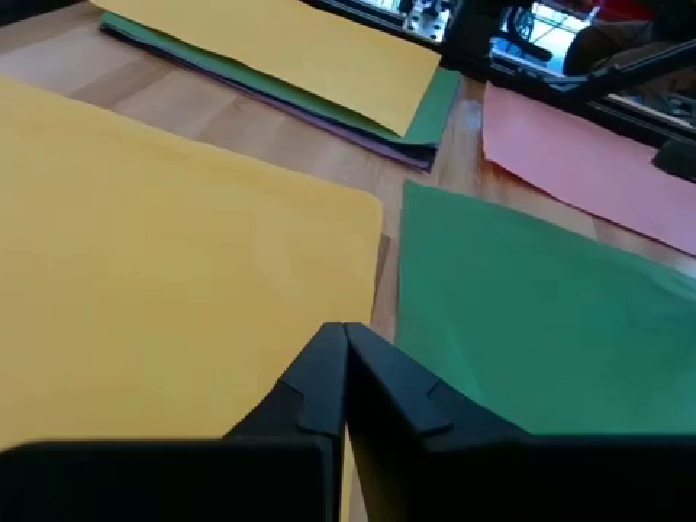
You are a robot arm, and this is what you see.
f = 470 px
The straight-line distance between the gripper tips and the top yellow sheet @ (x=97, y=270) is 161 mm.
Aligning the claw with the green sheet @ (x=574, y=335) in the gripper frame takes 153 mm right and 82 mm down.
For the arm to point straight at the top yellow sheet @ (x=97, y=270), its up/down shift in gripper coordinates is 24 mm down.
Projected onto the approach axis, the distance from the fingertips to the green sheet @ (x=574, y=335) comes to 158 mm.
